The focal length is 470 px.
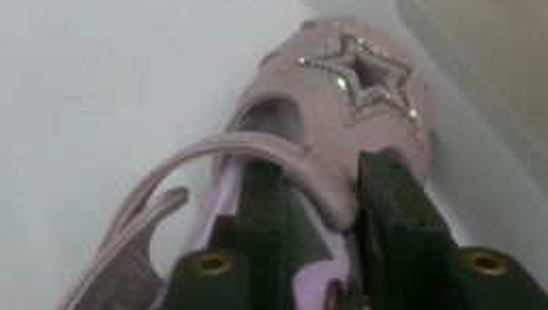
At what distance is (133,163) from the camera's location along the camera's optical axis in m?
0.167

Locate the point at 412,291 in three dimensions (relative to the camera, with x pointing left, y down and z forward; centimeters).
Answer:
(-2.3, 2.2, 7.6)

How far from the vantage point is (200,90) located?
18.9cm

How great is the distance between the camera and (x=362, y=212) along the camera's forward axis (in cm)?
9.2

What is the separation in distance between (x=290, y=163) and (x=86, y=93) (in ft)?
0.386

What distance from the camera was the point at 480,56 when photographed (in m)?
0.217

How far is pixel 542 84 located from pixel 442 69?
0.047 m

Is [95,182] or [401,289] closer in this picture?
[401,289]

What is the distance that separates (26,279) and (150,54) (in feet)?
0.327

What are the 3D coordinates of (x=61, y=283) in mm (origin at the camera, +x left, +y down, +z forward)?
(65, 39, 141)

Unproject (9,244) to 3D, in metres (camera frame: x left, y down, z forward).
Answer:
(0.083, 0.028, 0.144)

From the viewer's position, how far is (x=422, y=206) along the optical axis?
3.19 inches

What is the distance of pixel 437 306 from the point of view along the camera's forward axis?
74 millimetres

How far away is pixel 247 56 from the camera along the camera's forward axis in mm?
204

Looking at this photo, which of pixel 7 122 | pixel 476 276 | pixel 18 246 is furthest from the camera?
pixel 7 122

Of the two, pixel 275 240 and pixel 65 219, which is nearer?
pixel 275 240

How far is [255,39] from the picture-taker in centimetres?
21.0

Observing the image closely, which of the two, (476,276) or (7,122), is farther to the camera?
(7,122)

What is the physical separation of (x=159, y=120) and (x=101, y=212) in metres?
0.042

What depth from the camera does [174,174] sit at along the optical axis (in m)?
0.167

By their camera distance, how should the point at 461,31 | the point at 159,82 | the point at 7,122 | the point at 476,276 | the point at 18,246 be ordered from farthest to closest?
the point at 461,31, the point at 159,82, the point at 7,122, the point at 18,246, the point at 476,276

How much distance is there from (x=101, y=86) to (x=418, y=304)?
0.149 metres

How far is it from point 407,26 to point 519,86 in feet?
0.196
